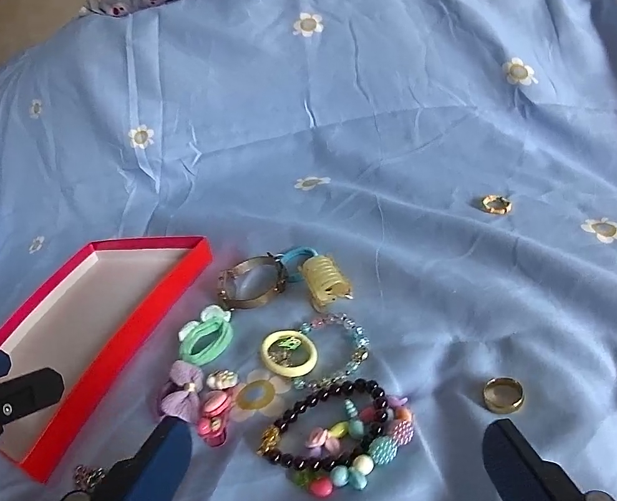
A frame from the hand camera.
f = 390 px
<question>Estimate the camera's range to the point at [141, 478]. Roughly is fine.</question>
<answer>Around 7 centimetres.</answer>
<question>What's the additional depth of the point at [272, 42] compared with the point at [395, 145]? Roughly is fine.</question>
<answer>8 centimetres.</answer>
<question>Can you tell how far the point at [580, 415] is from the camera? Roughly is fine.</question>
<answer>It's 14 centimetres away.</answer>
